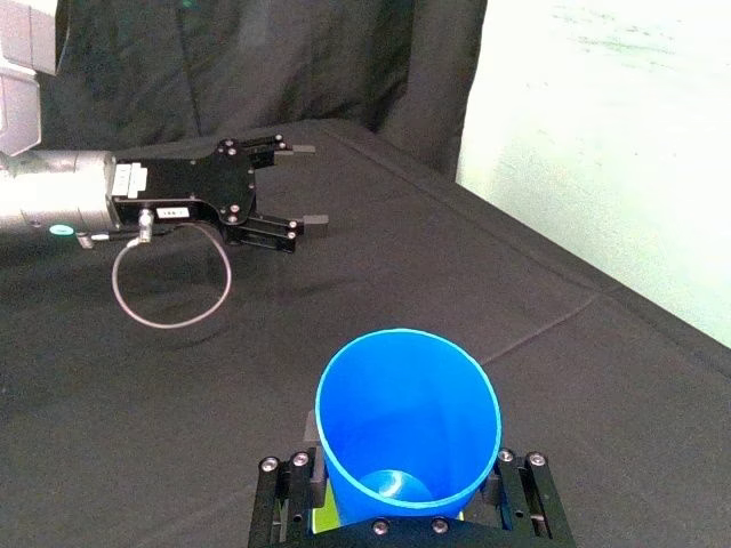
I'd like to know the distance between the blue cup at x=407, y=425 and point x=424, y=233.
358 mm.

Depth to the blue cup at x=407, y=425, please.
189 mm.

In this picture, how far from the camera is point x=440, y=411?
179 mm.

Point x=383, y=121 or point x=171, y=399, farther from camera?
Point x=383, y=121.

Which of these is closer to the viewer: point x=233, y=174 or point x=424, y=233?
Point x=233, y=174.

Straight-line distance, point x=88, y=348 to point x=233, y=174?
189 mm.

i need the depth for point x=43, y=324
386 mm.

